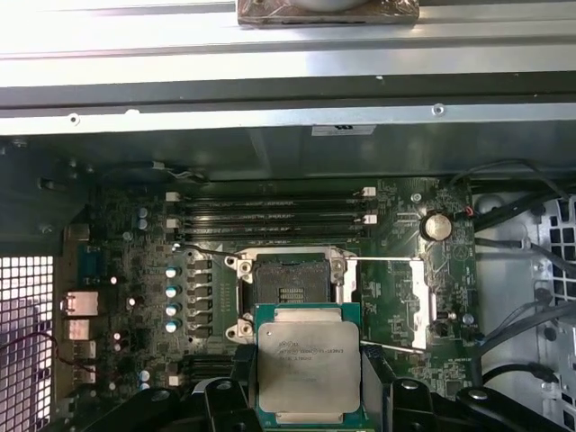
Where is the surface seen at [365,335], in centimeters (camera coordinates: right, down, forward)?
(6.1, 8.8, 27.2)

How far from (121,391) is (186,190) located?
163 millimetres

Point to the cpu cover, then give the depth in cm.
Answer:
[389, 301], 27.4 cm

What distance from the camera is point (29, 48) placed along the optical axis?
0.313 meters

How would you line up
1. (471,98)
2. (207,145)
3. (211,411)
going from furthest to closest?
1. (207,145)
2. (471,98)
3. (211,411)

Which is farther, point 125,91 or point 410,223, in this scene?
point 410,223

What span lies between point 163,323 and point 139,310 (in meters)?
0.022

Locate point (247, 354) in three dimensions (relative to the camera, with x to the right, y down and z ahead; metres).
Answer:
(-0.016, 0.054, 0.145)

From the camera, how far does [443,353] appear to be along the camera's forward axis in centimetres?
27.1

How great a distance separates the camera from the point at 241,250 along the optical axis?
0.915ft

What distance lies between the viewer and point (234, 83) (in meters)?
0.134

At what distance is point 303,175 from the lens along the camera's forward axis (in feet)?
0.911

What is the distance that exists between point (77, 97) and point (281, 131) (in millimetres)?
86

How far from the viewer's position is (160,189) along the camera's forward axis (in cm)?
28.4

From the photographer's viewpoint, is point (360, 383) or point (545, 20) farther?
point (545, 20)

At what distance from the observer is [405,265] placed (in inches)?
10.87

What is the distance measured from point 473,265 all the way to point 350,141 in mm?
157

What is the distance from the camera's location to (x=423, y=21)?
12.07 inches
